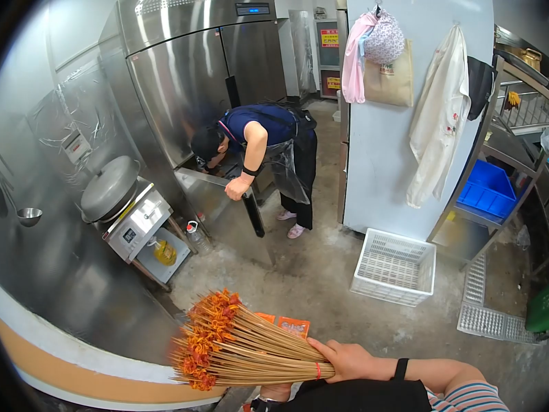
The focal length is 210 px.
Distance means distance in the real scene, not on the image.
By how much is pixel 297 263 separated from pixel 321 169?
4.404m

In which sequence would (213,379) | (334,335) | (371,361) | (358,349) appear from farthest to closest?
(334,335), (358,349), (371,361), (213,379)

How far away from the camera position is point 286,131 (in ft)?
3.614

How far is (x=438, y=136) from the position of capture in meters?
0.586

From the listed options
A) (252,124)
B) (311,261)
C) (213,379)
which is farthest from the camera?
(311,261)

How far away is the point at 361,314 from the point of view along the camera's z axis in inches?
47.16

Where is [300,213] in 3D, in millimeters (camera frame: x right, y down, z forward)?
(206, 56, 1686)

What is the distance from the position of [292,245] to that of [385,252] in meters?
0.763

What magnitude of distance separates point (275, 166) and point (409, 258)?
124.1cm

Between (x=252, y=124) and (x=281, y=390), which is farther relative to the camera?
(x=252, y=124)

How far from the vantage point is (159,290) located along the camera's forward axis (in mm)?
1477

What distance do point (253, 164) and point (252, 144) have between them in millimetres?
85

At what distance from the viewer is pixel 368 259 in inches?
57.10

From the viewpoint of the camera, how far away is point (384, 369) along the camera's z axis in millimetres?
283

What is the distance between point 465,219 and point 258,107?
160.1 cm

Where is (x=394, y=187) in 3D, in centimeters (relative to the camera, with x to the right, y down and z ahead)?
(70.2, -11.1, 109.4)

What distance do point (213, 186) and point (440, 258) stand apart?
188.2cm

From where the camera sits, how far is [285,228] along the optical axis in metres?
1.789

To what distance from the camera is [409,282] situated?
4.090 feet

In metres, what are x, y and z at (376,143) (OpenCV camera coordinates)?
(0.517, -0.320, 0.959)

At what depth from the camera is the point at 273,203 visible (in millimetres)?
1710

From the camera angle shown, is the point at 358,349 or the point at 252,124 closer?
the point at 358,349

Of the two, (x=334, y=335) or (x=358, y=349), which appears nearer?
(x=358, y=349)
